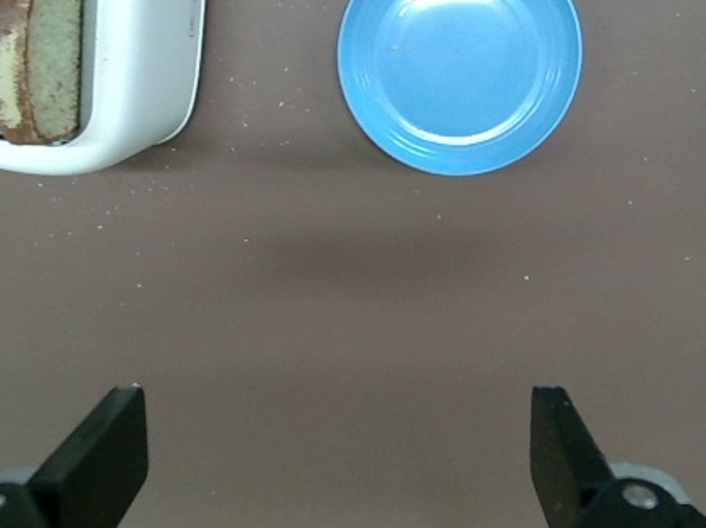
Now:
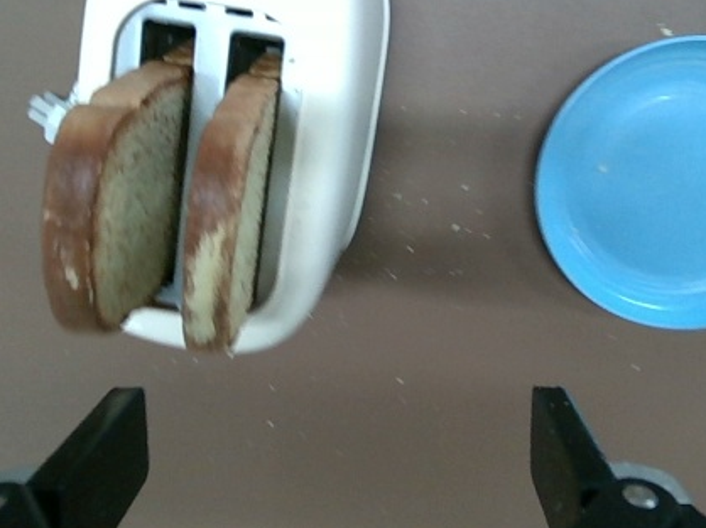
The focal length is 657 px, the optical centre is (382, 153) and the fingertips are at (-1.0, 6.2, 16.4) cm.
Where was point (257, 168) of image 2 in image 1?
[63, 12]
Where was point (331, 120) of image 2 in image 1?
out of view
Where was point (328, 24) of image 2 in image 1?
out of view
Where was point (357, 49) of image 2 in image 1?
out of view
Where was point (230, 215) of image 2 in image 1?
[20, 20]
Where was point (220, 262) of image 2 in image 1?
[15, 56]
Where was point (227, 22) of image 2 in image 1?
out of view
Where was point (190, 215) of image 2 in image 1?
out of view
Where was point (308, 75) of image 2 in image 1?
out of view
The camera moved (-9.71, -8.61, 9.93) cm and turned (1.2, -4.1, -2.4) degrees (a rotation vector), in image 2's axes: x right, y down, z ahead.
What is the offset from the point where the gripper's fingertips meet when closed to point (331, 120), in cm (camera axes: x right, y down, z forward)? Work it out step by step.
Same point in image 1: out of view, so can't triangulate
Depth ≈ 30.1 cm
Right of the camera = (x - centre x) * depth / focal length = (331 - 382) * 30.1 / 657 = -2.3 cm
Down from the camera = (y - centre y) * depth / focal length = (120 - 153) * 30.1 / 657 = -1.5 cm
Offset = (right, down, depth) - fingertips = (-2.3, -1.5, 30.1) - (-1.0, 6.2, 16.4) = (-1.3, -7.7, 13.7) cm
Between the fingers? no
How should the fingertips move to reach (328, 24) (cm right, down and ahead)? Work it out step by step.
Same point in image 1: out of view, so can't triangulate
Depth ≈ 29.1 cm
Right of the camera = (x - centre x) * depth / focal length = (328 - 382) * 29.1 / 657 = -2.4 cm
Down from the camera = (y - centre y) * depth / focal length = (24 - 153) * 29.1 / 657 = -5.7 cm
Offset = (right, down, depth) - fingertips = (-2.4, -5.7, 29.1) - (-1.0, 6.2, 16.4) = (-1.4, -11.9, 12.7) cm
Between the fingers? no
